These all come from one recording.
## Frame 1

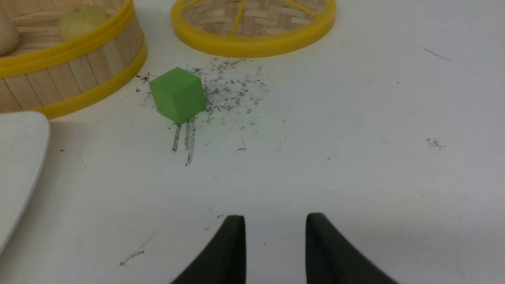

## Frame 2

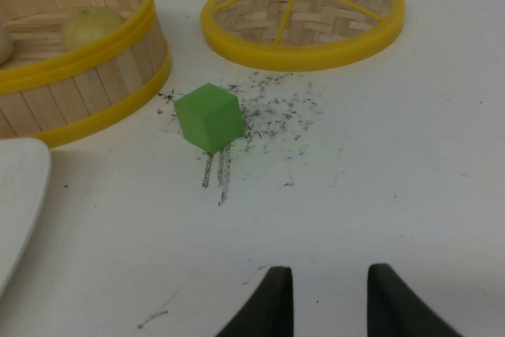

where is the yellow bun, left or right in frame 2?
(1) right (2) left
(2) left
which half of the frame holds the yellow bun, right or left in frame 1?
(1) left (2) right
(1) left
